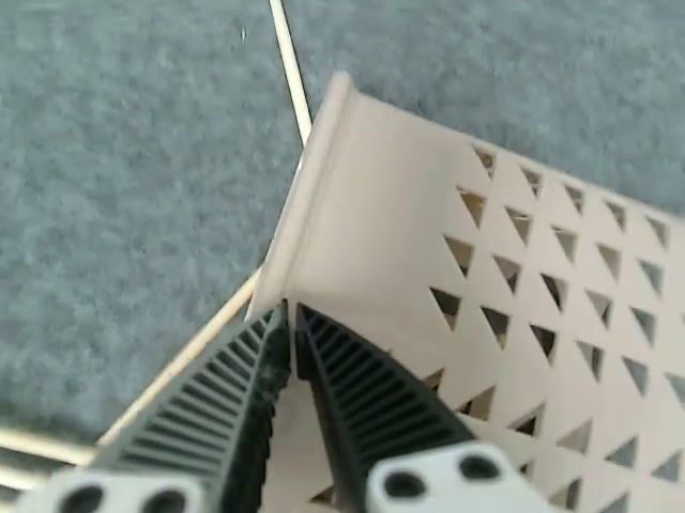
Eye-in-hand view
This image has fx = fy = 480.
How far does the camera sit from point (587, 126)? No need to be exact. Maybe 22 cm.
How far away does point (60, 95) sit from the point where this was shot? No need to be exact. The camera is 18 cm from point (60, 95).
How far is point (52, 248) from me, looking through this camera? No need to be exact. About 18 cm from the camera.
